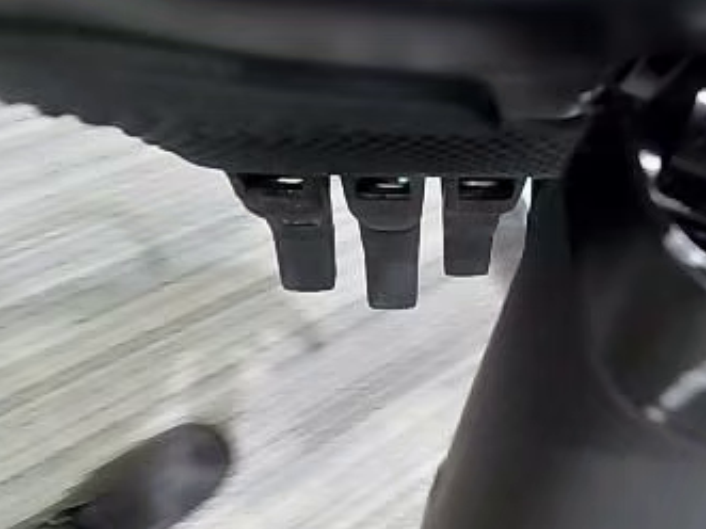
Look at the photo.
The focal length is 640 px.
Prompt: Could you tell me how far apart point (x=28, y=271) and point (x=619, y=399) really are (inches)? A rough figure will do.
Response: 23in

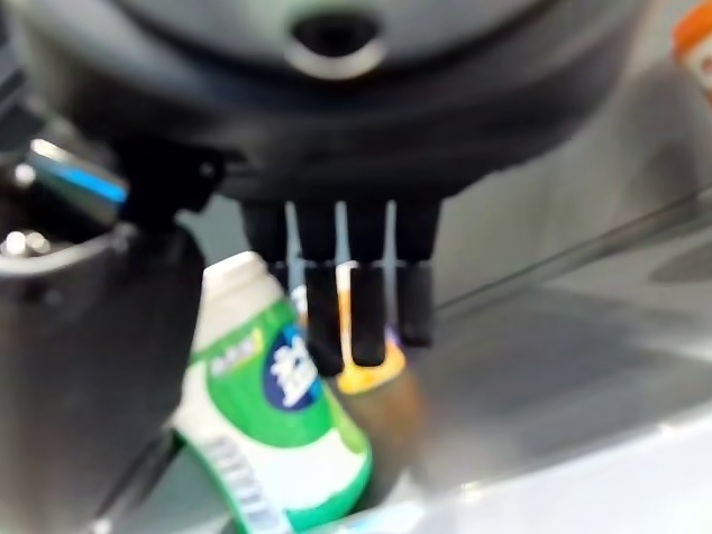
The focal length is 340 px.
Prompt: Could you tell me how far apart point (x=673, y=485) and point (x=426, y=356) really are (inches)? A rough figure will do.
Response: 6in

